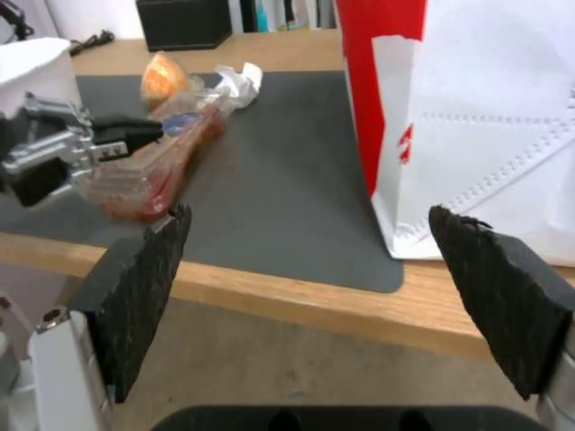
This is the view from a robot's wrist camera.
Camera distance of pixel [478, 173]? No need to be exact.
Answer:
0.21 m
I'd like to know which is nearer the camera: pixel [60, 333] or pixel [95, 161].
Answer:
pixel [60, 333]
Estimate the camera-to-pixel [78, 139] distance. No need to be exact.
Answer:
0.25 m
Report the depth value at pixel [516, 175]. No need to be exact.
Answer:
0.21 m
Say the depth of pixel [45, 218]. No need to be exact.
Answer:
0.33 m
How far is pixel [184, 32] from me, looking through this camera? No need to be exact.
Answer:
0.73 m
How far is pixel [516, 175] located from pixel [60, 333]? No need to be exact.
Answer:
0.26 m
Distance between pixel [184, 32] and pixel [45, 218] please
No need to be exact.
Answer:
0.52 m
